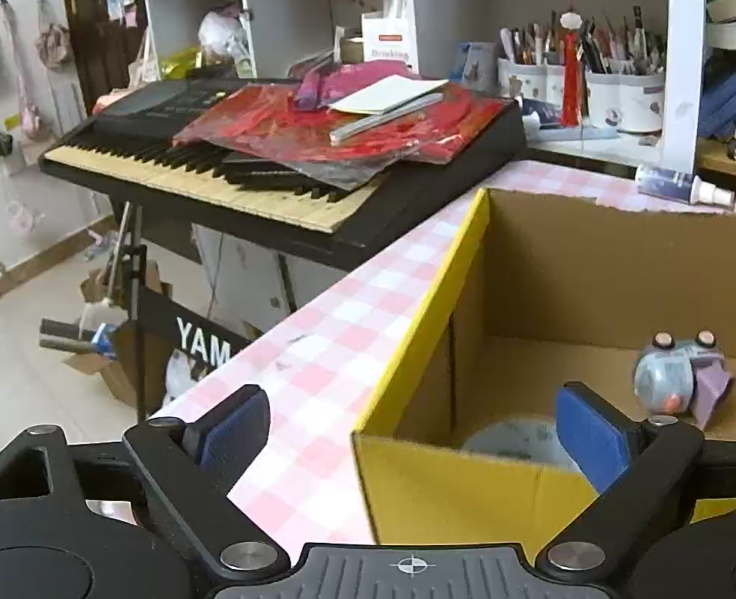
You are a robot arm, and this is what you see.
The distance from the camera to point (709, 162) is 56.1 centimetres.
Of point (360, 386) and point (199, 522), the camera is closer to point (199, 522).
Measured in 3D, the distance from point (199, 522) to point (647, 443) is 8.3 centimetres.
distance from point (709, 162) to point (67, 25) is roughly 248.4 centimetres
